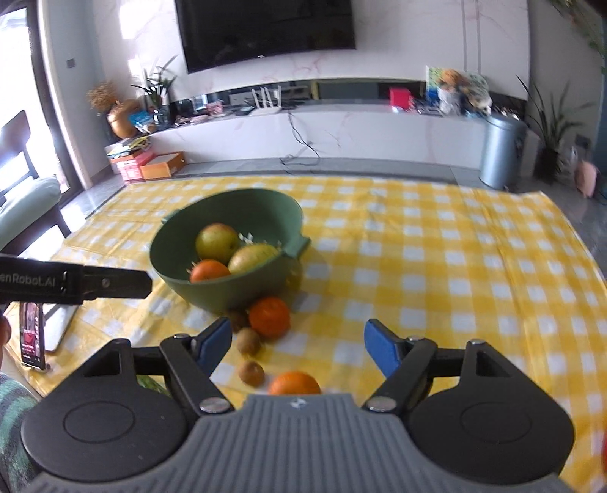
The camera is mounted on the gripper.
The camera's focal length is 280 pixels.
Prompt: i need the depth for the spot at (411, 246)
Response: around 38.7 cm

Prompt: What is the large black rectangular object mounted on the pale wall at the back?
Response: It is a flat-screen television.

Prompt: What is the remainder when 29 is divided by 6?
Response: The remainder is 5.

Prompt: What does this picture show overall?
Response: A robot gripper's dark fingers with blue tips reach over a table with a yellow and white checked cloth, where fruit sits in and around a green colander-like bowl, with a living room and a wall-mounted screen behind.

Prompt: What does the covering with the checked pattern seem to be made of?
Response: It seems to be made of fabric.

Prompt: Which is farther away in this picture, the spot at (333, 28) or the spot at (95, 52)?
Response: the spot at (95, 52)

Prompt: Compared with the spot at (221, 55), is the spot at (347, 214) closer to the camera? (yes/no)
Response: yes

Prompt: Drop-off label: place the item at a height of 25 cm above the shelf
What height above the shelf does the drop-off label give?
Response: 25 cm

Prompt: How far from the camera would you say the yellow checked tablecloth at (455, 266) is?
Response: around 34.6 cm

